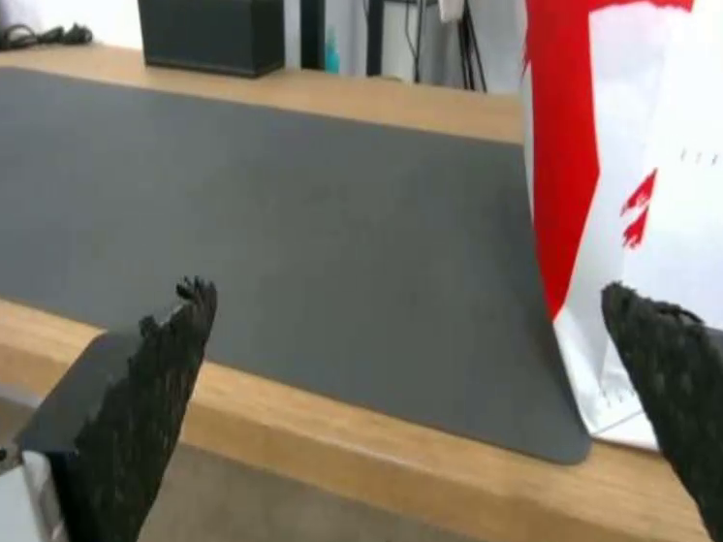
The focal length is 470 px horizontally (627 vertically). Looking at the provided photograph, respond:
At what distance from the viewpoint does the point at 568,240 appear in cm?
21.5

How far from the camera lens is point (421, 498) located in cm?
19.6

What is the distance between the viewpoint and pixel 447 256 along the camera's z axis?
33.2 centimetres

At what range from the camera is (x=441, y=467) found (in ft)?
0.635

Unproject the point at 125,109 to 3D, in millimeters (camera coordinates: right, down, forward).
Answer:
(-288, -148, 588)

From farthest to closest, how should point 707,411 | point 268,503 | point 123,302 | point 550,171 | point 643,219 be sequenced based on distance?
1. point 268,503
2. point 123,302
3. point 550,171
4. point 643,219
5. point 707,411

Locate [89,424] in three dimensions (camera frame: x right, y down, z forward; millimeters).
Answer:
(-47, 20, 82)

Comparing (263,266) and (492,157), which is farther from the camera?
(492,157)

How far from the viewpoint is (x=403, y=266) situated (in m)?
0.319

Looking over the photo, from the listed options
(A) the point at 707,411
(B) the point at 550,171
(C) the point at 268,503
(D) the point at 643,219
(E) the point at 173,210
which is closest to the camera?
(A) the point at 707,411

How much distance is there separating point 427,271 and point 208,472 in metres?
0.991

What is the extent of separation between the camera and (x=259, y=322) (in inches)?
10.50

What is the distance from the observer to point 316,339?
0.257 m

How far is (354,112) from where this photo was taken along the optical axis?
2.059 feet

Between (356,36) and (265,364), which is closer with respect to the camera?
(265,364)

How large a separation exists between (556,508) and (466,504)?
0.035m

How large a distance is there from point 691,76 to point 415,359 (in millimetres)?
147

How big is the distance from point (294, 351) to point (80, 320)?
0.126 metres

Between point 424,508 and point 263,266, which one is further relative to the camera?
point 263,266

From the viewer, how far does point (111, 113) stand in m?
0.572

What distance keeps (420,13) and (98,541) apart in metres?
2.007

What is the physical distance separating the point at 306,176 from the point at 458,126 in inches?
9.58

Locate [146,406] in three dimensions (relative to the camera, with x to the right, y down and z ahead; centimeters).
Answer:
(-4.5, 2.2, 10.0)
